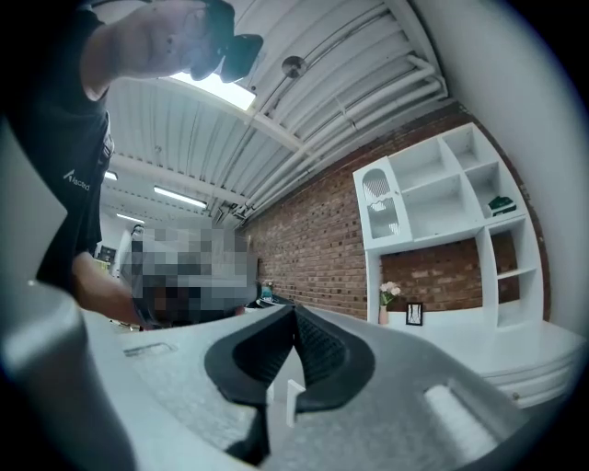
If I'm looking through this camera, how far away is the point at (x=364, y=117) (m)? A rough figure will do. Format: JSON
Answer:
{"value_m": 1.2}
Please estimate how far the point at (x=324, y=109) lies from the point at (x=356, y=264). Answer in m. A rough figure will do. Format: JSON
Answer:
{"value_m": 1.9}
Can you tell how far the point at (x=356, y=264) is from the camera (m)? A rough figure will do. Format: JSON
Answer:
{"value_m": 1.3}
